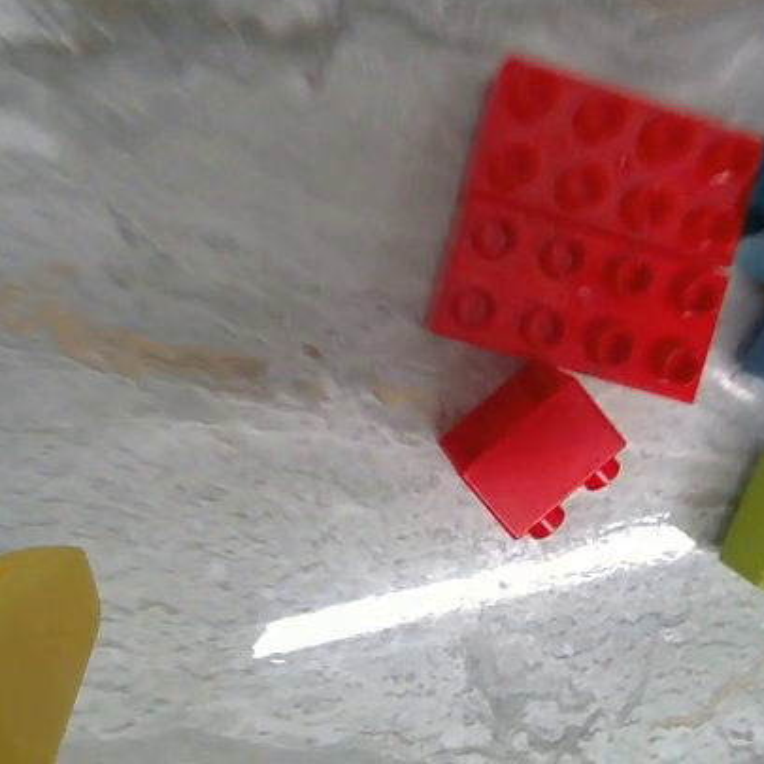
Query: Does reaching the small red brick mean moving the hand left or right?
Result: Right
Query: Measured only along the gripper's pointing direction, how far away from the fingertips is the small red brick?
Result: 5.7 centimetres
